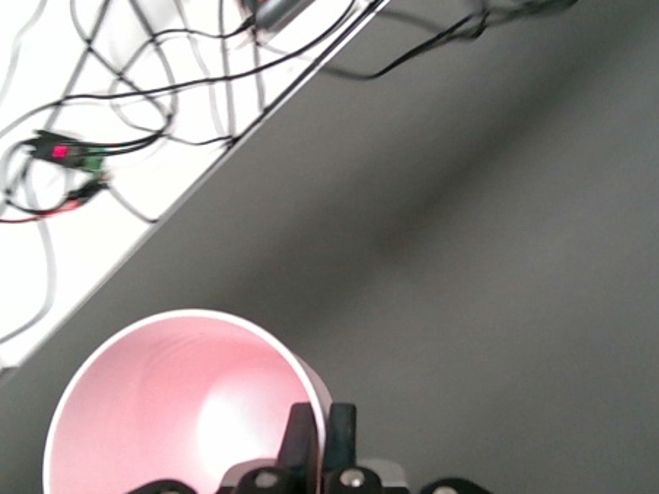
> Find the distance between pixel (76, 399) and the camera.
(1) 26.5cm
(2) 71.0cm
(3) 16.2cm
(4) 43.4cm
(3) 16.2cm
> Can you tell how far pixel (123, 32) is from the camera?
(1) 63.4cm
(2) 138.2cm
(1) 63.4cm
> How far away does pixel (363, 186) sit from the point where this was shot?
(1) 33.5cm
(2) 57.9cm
(2) 57.9cm
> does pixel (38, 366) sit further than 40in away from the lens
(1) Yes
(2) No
(2) No
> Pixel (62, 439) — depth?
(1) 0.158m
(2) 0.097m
(1) 0.158m
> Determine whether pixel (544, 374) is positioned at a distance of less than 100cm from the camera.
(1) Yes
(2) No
(1) Yes
